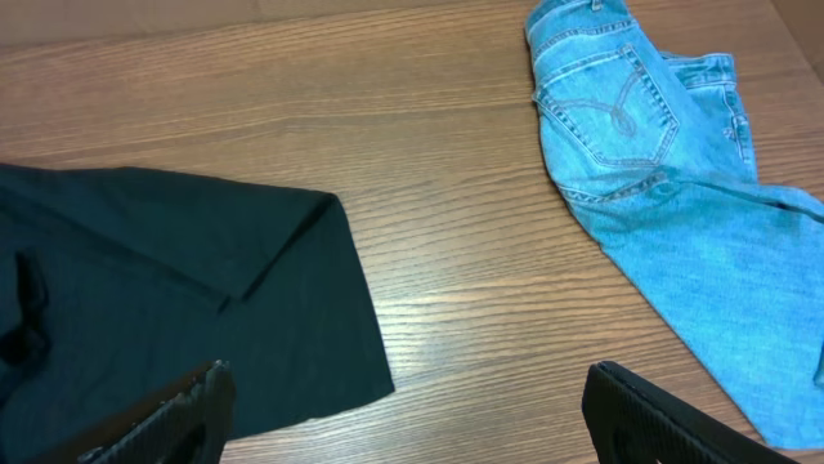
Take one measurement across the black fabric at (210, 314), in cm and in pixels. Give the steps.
Physical span: about 32.1 cm
Edge pixels: (40, 314), (374, 314)
Span in the image = 374 - 40 = 334 px
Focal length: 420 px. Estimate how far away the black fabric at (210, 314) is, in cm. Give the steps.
Depth = focal length * physical span / span in the image = 420 * 32.1 / 334 = 40.4 cm
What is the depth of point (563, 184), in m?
0.431
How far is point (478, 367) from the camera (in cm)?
38.5
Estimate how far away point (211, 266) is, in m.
0.412
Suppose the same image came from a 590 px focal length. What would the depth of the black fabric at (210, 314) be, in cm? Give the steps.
Depth = focal length * physical span / span in the image = 590 * 32.1 / 334 = 56.7 cm
